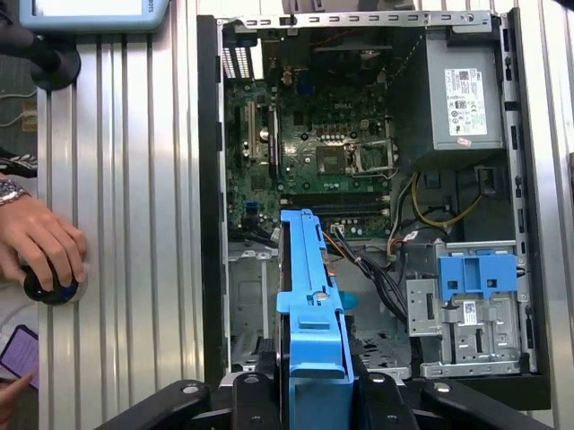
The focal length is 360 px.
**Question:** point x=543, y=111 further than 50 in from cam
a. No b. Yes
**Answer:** a. No

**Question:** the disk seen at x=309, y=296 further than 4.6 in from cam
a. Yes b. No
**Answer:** a. Yes

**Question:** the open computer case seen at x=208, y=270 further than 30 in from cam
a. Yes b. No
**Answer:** b. No

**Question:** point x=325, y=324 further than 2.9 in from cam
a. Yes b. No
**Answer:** a. Yes

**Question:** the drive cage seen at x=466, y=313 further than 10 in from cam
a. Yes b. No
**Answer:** a. Yes

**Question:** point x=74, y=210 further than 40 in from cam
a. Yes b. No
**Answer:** b. No

